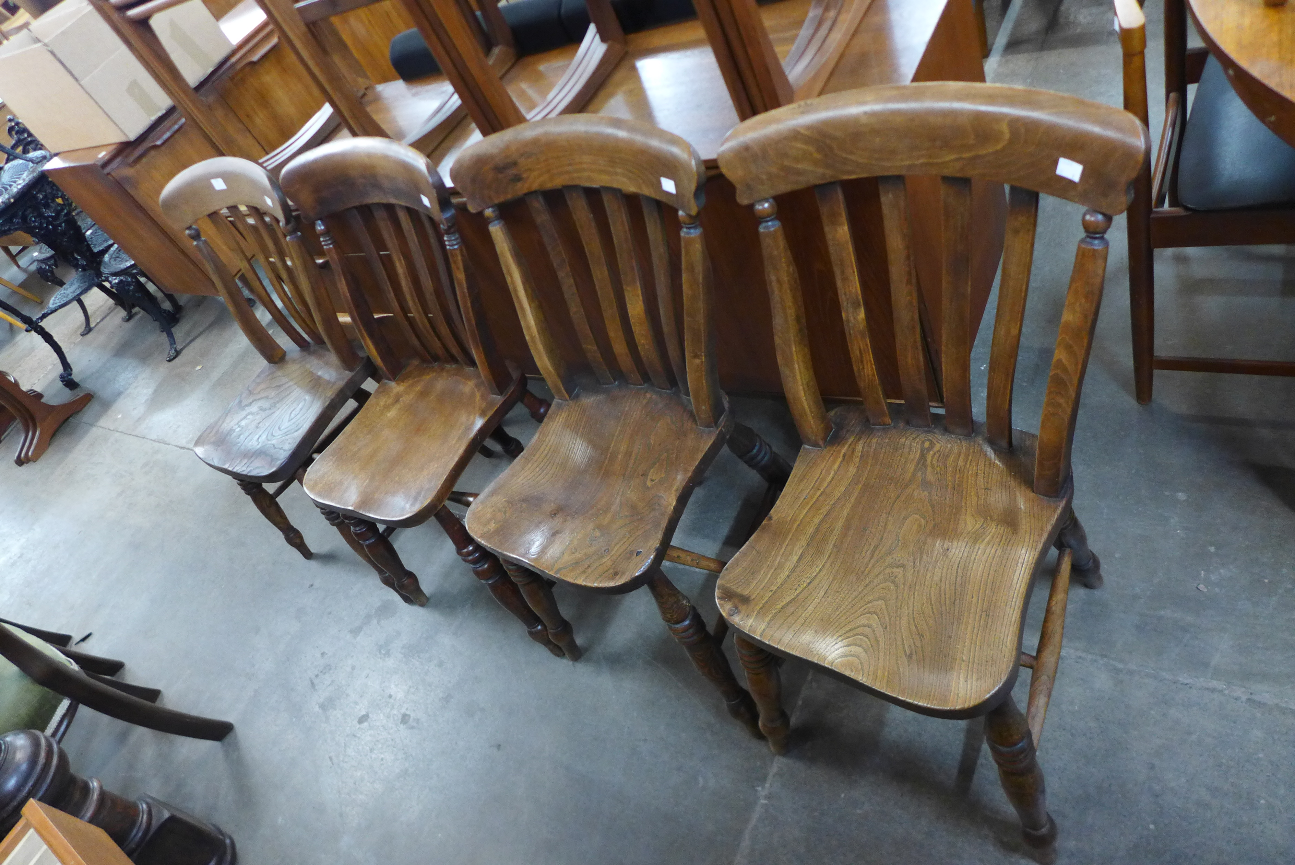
the curved chair top rail at (944, 140) distance to camera (m):
0.861
pixel (1120, 661) distance from viewpoint (m):
1.213
the elm chair seat at (900, 562) depth estimate (m):
0.998
nearer the camera, pixel (1105, 174) or pixel (832, 462):
pixel (1105, 174)
estimated depth of pixel (676, 411) (m):
1.267
the elm chair seat at (900, 562)–the curved chair top rail at (944, 140) distance (m):
0.423
